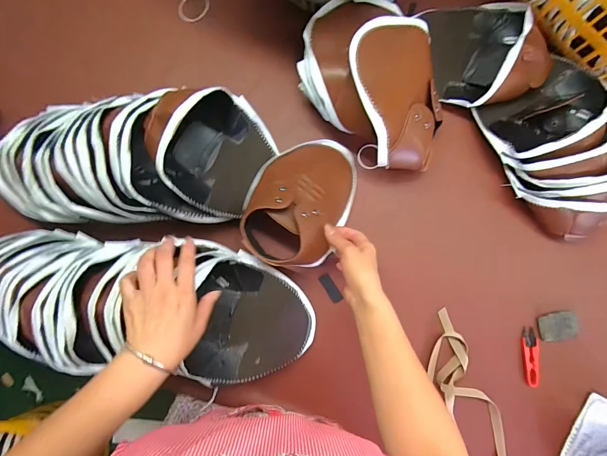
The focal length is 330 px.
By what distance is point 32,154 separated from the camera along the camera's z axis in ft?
1.62

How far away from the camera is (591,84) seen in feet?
1.87

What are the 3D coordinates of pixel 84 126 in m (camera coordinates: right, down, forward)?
(-0.320, -0.148, 0.481)

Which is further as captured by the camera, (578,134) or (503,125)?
(503,125)

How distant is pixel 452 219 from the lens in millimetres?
619

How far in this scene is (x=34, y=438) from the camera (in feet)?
1.05

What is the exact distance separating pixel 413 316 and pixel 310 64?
0.48m

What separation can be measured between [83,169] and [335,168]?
39.9 centimetres

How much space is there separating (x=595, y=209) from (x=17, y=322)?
918 millimetres

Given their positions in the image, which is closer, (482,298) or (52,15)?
(482,298)

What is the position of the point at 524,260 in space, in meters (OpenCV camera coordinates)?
(0.399, 0.059, 0.595)

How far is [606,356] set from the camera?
1.927ft

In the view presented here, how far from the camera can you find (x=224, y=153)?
0.57 m

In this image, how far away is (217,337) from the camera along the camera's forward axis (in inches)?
21.09

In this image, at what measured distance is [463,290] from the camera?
0.61 metres

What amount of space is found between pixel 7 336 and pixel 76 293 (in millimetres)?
126

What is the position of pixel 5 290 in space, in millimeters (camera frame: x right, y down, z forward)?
(-443, 92, 489)

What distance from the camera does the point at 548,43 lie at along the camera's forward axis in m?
0.58

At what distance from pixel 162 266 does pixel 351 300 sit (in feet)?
0.85

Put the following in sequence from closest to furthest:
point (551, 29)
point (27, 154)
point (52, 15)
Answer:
point (27, 154) → point (551, 29) → point (52, 15)

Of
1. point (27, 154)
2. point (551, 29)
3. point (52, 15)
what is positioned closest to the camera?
point (27, 154)

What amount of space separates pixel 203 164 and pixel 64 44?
0.67m
